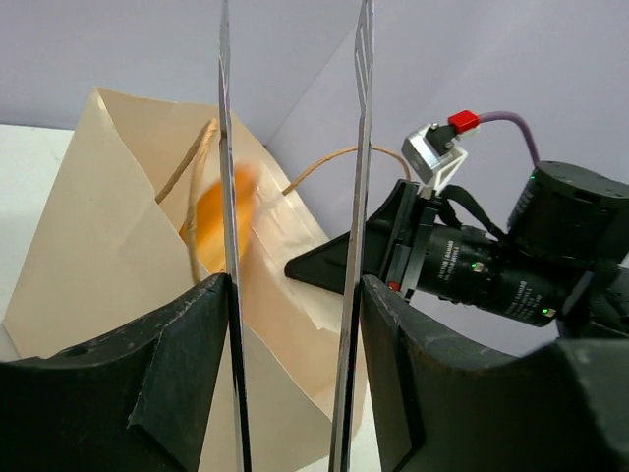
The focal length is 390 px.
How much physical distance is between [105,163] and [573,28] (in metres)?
0.666

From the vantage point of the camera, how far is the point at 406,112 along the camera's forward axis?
74.8cm

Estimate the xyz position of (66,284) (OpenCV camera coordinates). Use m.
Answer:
(-0.182, 0.034, 0.288)

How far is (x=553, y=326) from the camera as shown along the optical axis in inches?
25.39

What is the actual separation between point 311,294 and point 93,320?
16.7 centimetres

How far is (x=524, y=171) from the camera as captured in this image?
642mm

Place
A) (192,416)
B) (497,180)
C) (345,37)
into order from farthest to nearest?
(345,37)
(497,180)
(192,416)

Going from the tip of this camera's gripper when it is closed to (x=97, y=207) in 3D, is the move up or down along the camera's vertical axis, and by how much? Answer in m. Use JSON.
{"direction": "up", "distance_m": 0.038}

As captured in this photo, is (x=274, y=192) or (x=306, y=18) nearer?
(x=274, y=192)

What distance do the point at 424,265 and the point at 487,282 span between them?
4.8 cm

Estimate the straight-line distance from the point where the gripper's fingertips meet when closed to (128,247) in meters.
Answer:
0.142

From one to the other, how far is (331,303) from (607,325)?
19.5 cm

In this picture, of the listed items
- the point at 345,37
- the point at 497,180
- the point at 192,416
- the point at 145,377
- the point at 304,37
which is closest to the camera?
the point at 145,377

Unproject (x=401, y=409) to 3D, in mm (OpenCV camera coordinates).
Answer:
(21, 37, 84)

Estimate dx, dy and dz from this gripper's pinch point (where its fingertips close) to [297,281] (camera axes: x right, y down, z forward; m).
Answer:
(-0.003, 0.019, 0.180)

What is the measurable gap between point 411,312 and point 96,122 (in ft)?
0.749

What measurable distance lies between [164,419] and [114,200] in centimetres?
19.2

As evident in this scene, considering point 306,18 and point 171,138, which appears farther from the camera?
point 306,18

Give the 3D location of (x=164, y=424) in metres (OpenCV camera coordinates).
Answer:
(-0.032, 0.042, 0.086)

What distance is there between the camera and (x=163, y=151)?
1.035 feet

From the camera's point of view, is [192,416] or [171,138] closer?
[192,416]

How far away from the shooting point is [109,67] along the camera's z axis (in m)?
0.574

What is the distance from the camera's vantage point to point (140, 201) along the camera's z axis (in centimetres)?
23.2

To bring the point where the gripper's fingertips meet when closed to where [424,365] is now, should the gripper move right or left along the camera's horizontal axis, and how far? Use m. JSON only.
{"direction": "right", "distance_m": 0.026}

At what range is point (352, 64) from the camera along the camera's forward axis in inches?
31.54

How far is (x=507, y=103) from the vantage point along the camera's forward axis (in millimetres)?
634

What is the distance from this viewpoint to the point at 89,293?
272 mm
